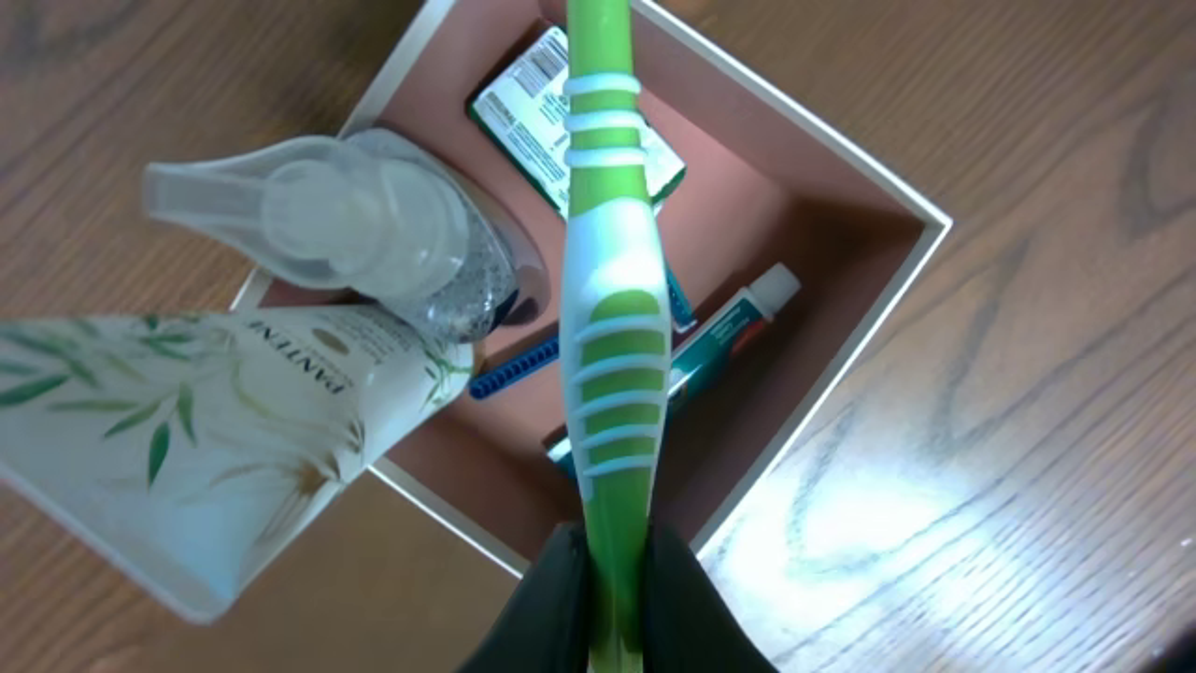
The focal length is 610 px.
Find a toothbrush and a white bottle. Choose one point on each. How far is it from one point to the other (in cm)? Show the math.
Toothbrush: at (617, 326), depth ≈ 7.3 cm
White bottle: at (346, 214), depth ≈ 14.6 cm
Gap across the image ≈ 7.0 cm
Depth gap = 14.6 - 7.3 = 7.3 cm
Distance = √(gap across the image² + depth gap²) = √(7.0² + 7.3²) = 10.1 cm
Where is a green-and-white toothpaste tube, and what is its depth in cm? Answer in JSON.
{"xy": [703, 356], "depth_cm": 27.7}
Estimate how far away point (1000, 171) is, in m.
0.283
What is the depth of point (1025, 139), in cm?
28.1
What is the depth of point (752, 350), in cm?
28.8
